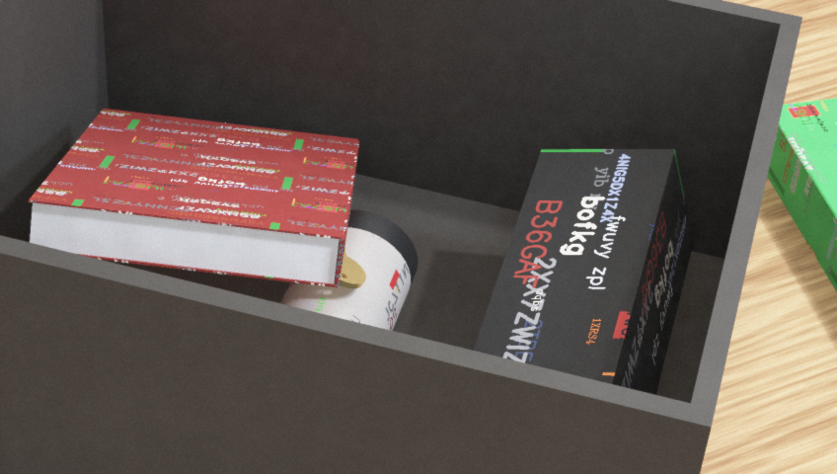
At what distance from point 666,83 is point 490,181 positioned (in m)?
0.132

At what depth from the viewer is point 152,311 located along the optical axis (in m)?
0.828

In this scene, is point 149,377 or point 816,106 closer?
point 149,377

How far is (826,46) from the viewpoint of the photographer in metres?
1.267

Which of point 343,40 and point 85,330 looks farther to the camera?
point 343,40

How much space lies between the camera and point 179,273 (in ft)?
3.502

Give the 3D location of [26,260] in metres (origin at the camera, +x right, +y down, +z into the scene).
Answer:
(-0.170, 0.010, 0.828)

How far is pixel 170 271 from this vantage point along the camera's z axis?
106.8 centimetres

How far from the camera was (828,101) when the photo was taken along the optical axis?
1157mm

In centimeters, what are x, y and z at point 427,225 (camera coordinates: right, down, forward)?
(0.5, -0.7, 110.9)

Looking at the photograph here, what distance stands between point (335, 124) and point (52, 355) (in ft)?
0.994

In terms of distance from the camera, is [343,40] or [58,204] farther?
[343,40]

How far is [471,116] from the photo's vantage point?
1086 millimetres

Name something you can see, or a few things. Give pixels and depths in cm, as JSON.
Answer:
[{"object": "box", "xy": [594, 267], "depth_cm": 96.0}]

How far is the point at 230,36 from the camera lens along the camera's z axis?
1096 millimetres

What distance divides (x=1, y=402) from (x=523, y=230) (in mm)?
279

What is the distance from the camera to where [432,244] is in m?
1.097

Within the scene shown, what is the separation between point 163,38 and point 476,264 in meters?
0.224
